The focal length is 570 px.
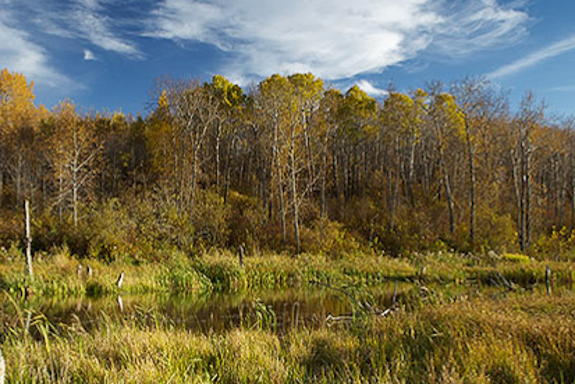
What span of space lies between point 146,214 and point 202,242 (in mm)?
3497

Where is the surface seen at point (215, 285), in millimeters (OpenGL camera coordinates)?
(-2982, -3816, -23246)

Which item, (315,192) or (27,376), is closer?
(27,376)

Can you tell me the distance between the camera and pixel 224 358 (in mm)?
8968

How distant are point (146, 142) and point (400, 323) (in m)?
38.2

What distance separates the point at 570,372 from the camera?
774 cm

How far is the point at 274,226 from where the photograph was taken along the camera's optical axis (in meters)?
37.4

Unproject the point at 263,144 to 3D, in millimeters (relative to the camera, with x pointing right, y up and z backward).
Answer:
(-1886, 3689, -43835)

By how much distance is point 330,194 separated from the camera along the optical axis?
175 feet

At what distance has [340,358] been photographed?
362 inches

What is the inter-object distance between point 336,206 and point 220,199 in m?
11.9

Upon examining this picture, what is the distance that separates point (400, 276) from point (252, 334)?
56.5 ft

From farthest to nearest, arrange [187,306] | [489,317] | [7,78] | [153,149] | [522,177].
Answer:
[7,78] → [153,149] → [522,177] → [187,306] → [489,317]

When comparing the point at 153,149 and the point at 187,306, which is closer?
the point at 187,306

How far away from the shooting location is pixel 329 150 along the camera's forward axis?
52906 mm

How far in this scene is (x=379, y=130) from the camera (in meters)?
53.9

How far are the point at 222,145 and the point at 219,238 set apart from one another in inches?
741

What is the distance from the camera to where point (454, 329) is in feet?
32.7

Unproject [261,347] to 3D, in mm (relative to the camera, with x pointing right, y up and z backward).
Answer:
(-445, -2485, -9272)

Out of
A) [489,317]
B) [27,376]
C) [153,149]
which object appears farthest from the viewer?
[153,149]

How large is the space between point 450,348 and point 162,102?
3810 cm

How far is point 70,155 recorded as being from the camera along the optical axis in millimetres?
35855

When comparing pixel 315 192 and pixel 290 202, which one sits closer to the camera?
pixel 290 202
